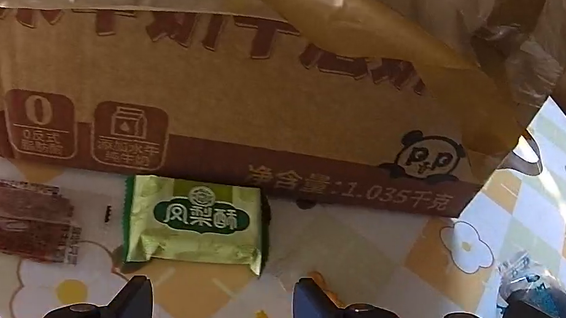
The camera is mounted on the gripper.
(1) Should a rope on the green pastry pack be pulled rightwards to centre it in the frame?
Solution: Yes.
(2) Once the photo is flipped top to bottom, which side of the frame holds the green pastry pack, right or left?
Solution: Left.
